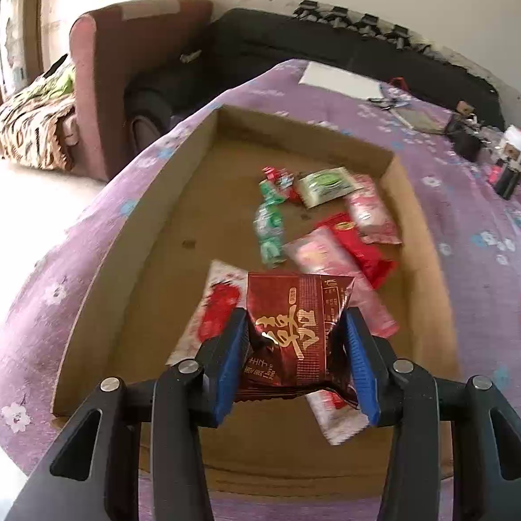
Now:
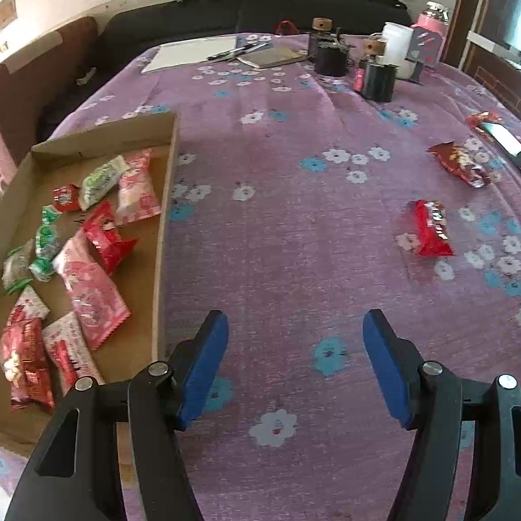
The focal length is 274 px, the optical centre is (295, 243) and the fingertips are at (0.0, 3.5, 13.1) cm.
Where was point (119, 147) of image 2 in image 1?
[324, 155]
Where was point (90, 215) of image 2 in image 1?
[324, 217]
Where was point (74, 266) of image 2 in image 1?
[338, 267]
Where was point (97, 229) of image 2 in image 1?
[352, 237]
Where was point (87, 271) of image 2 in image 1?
[355, 277]
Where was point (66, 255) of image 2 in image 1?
[323, 252]
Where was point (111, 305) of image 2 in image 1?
[377, 316]
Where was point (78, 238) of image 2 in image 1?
[330, 237]
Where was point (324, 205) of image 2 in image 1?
[488, 276]
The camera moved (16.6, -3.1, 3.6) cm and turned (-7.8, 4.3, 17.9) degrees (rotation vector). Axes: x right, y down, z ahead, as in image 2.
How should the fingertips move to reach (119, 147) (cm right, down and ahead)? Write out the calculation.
In image 1: (324, 155)
Lens distortion: too large to triangulate
Depth by eye ≈ 23.6 cm
Right of the camera ≈ -18.9 cm
Down from the camera ≈ -10.3 cm
Offset = (right, down, depth) - fingertips = (-18.9, -10.3, 23.6) - (0.0, 3.5, 13.1) = (-18.9, -13.8, 10.5) cm
If I closed now, would that point be between the fingertips? no
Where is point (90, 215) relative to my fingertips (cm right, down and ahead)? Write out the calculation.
In image 1: (324, 217)
Lens distortion: too large to triangulate
Depth by eye ≈ 17.8 cm
Right of the camera ≈ -16.9 cm
Down from the camera ≈ -2.3 cm
Offset = (right, down, depth) - fingertips = (-16.9, -2.3, 17.8) - (0.0, 3.5, 13.1) = (-16.9, -5.8, 4.7) cm
If I closed now, would that point be between the fingertips? no
